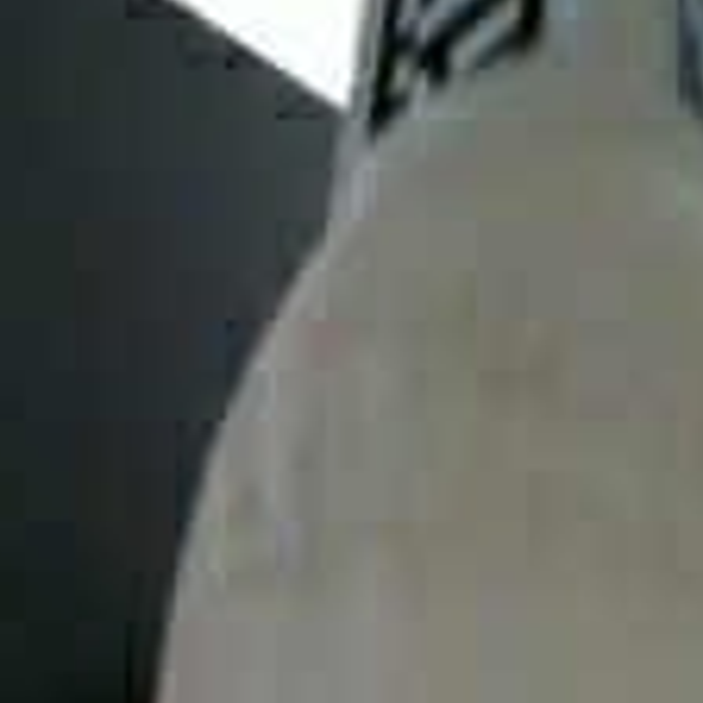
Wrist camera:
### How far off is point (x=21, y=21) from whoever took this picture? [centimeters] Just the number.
24.0

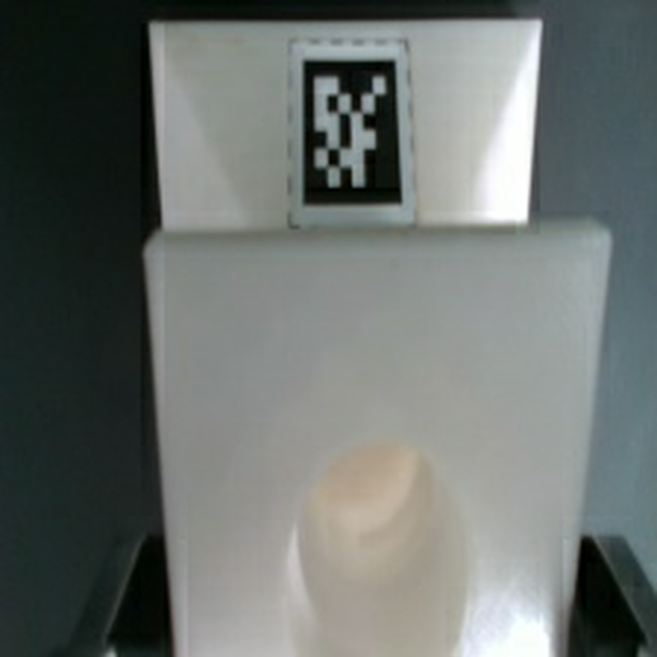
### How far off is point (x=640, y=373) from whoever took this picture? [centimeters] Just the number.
14.0

